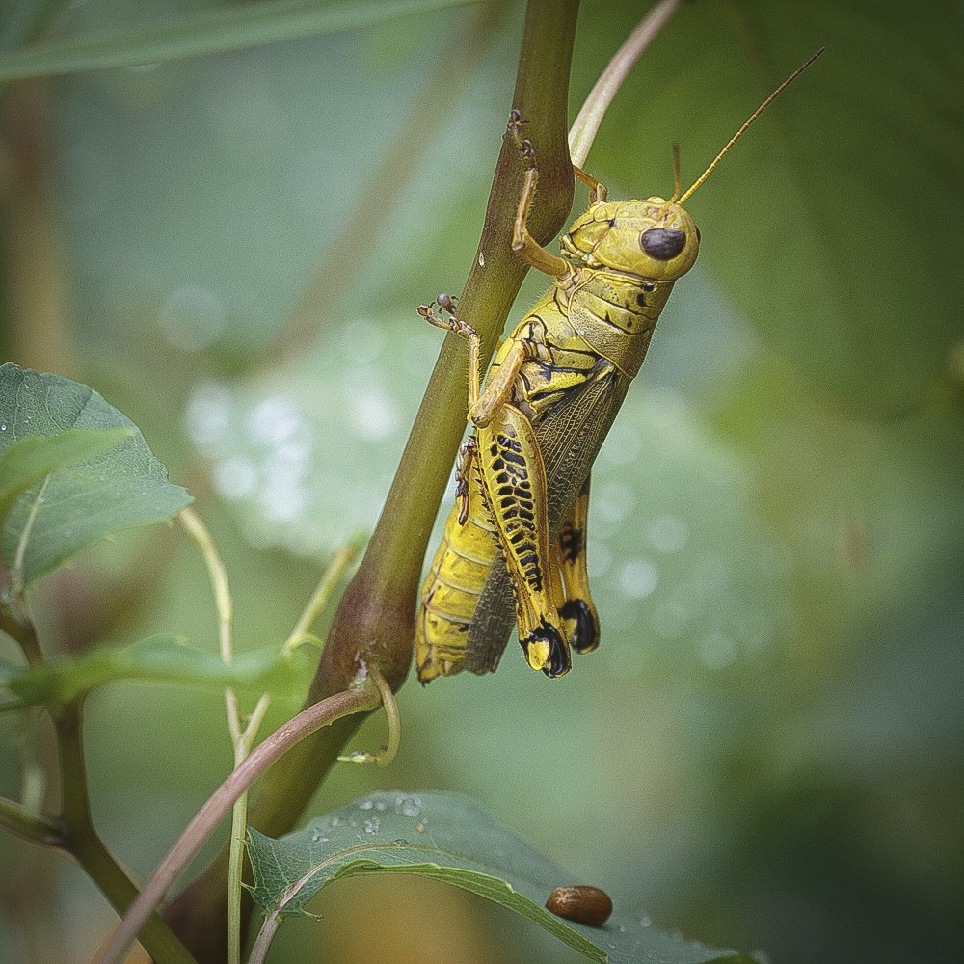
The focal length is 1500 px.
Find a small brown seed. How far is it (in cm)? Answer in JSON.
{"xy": [580, 904], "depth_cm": 9.6}
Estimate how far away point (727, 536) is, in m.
0.154
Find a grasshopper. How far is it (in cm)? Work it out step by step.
Location: (550, 426)
Edge pixels: (468, 667), (820, 50)
Apparent size = sqrt((820 - 468)^2 + (667 - 50)^2) = 710 px
True size: about 5.4 cm
Distance = focal length * true size / apparent size = 1500 * 5.4 / 710 = 11.4 cm
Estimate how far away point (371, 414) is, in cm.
15.8
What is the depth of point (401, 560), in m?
0.091
